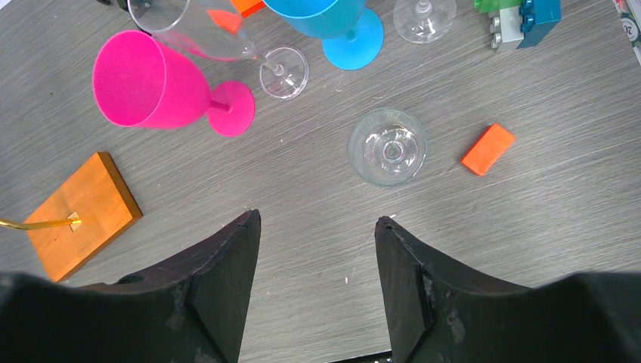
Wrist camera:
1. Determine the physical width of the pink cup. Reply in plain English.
Around 72 millimeters, I'd say.
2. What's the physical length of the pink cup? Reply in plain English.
close to 179 millimeters
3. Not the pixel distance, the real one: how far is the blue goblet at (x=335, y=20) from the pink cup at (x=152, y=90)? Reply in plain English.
About 205 millimeters, straight-line.
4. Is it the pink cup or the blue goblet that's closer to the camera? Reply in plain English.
The blue goblet is in front.
